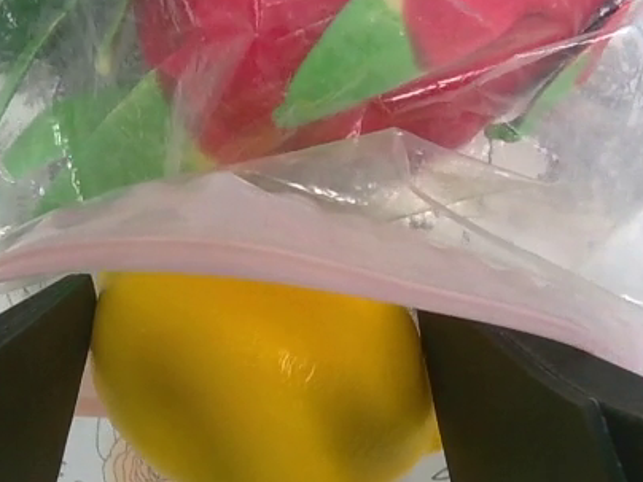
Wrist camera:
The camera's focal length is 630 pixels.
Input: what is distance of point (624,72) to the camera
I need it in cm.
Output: 18.1 centimetres
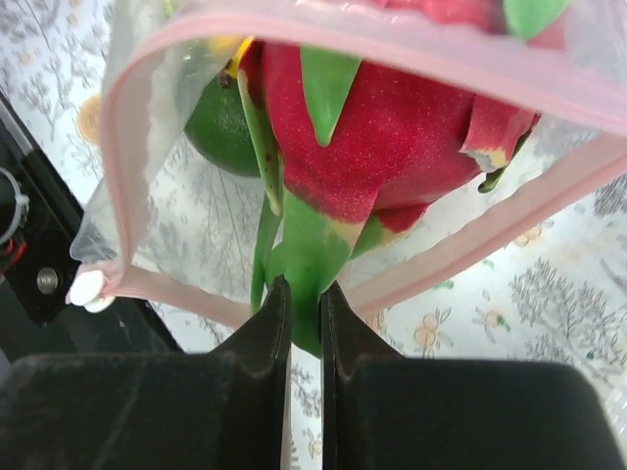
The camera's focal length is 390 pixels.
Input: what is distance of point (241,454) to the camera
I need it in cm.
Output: 4.3 centimetres
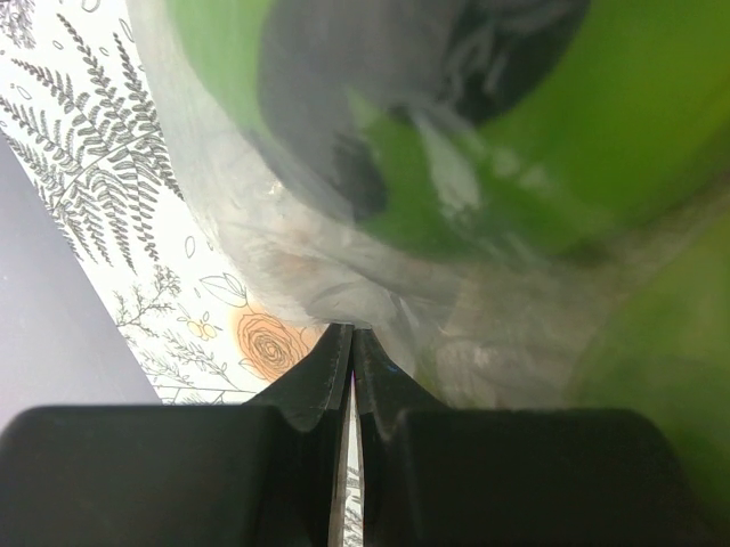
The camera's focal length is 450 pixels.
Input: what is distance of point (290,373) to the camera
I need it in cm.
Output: 9.7 centimetres
